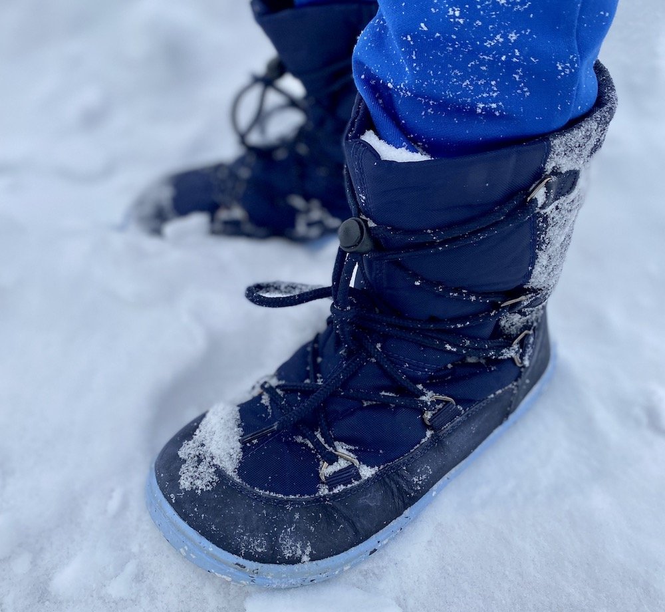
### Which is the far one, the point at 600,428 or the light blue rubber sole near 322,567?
point at 600,428

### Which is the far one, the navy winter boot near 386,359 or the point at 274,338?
point at 274,338

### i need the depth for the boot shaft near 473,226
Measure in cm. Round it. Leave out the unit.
39

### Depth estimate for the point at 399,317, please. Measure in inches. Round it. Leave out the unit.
17

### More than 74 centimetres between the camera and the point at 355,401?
no

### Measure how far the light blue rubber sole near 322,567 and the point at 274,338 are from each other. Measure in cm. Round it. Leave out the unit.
16

